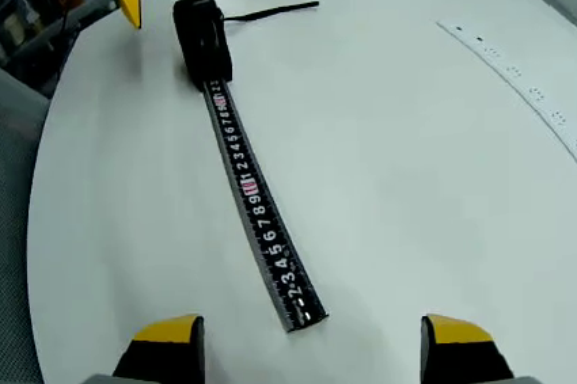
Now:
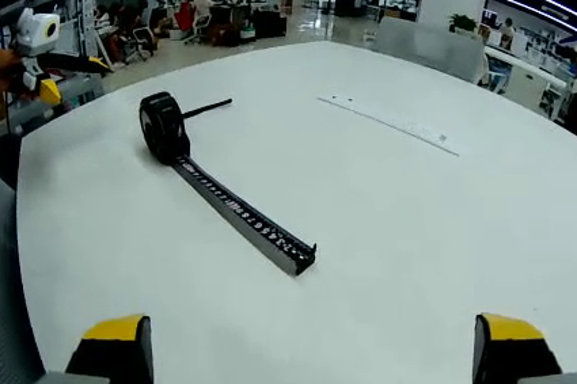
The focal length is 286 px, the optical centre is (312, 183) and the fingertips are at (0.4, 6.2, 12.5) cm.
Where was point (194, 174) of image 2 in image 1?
[221, 108]
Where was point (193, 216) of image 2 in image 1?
[205, 160]
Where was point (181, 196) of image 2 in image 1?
[199, 131]
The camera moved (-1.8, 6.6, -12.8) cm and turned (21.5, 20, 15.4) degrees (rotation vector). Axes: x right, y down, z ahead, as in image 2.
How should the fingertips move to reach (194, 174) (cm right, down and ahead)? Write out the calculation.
Match in image 1: (221, 108)
Lens distortion: small
Corrected for the turn = (221, 108) rotated by (-21.5, -20, -15.4) degrees = (88, 261)
Disparity in x = 88 - 194 = -106 px
Pixels from centre = 88 - 312 = -224 px
Depth = (focal length * move right - pixels from centre * move ahead) / disparity = (286 * (-1.8) - (-224) * (-12.8)) / (-106) = (-514.8 - 2867.2) / (-106) = -3382 / (-106) = 31.9 cm
Right of the camera ≈ -14.0 cm
Down from the camera ≈ -1.1 cm
From the fingertips = (right, down, depth) - fingertips = (-14.0, -1.1, 31.9) - (0.4, 6.2, 12.5) = (-14.4, -7.3, 19.4) cm
Is that point where the fingertips would close? no
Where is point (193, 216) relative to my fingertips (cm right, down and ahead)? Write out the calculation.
Match in image 1: (205, 160)
Lens distortion: small
Corrected for the turn = (205, 160) rotated by (-21.5, -20, -15.4) degrees = (68, 334)
Disparity in x = 68 - 193 = -125 px
Pixels from centre = 68 - 312 = -244 px
Depth = (focal length * move right - pixels from centre * move ahead) / disparity = (286 * (-1.8) - (-244) * (-12.8)) / (-125) = (-514.8 - 3123.2) / (-125) = -3638 / (-125) = 29.1 cm
Right of the camera ≈ -13.0 cm
Down from the camera ≈ 3.5 cm
From the fingertips = (right, down, depth) - fingertips = (-13.0, 3.5, 29.1) - (0.4, 6.2, 12.5) = (-13.4, -2.7, 16.6) cm
Is that point where the fingertips would close? no
